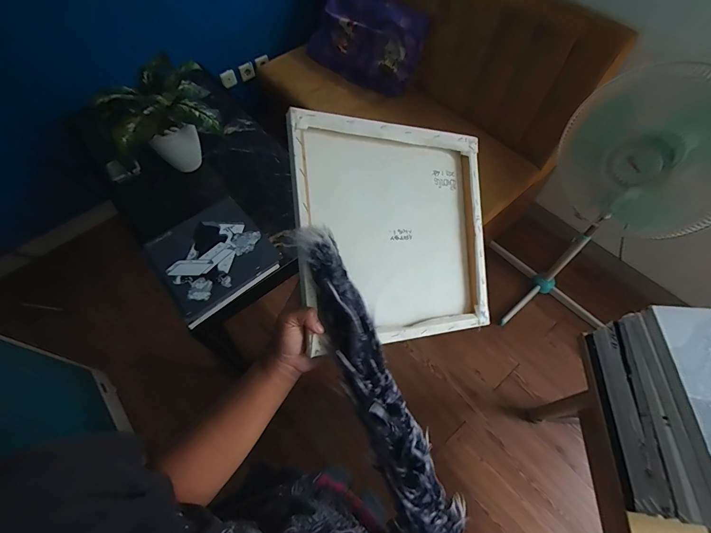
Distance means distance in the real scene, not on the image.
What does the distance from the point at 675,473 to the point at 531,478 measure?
0.891 m

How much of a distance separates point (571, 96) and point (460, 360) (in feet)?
3.507

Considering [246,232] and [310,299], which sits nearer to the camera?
[310,299]

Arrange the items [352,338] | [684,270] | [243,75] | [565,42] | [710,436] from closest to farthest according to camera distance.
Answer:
[352,338], [710,436], [565,42], [684,270], [243,75]

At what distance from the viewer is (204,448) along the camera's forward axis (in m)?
0.391

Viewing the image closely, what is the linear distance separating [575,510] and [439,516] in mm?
1129

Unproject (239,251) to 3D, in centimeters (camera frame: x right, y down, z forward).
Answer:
(-34.0, -4.4, 100.4)

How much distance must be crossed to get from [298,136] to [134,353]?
5.289 ft

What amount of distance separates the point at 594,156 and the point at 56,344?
1.904 meters

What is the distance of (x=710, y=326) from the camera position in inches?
20.87

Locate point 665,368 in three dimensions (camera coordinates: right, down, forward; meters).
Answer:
(0.472, 0.156, 0.522)

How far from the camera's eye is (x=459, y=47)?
4.660ft

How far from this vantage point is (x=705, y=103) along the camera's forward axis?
0.859m

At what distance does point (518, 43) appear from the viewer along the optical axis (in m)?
1.277

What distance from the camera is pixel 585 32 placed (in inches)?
42.98

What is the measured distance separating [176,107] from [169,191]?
0.375 m

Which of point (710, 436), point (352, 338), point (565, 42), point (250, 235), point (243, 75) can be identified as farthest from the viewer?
point (243, 75)

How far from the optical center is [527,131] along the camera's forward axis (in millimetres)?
1368

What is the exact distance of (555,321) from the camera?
149.3 cm

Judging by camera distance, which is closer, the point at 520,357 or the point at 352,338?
the point at 352,338

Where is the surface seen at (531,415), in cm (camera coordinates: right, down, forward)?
(67.4, 57.1, 131.0)

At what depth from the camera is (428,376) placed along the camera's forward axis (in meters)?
1.368

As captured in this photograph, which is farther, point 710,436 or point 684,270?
point 684,270
